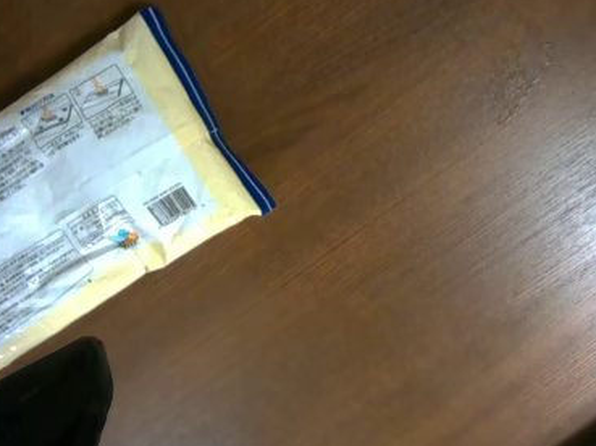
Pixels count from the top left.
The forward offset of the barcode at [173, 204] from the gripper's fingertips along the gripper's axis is 20.2 centimeters.
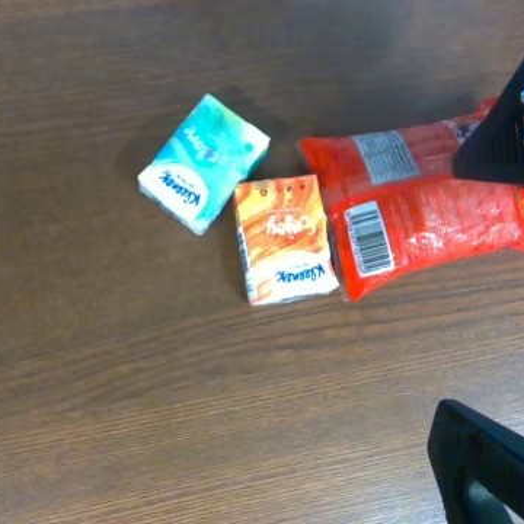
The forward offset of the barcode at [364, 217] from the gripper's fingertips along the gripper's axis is 20.3 centimeters.
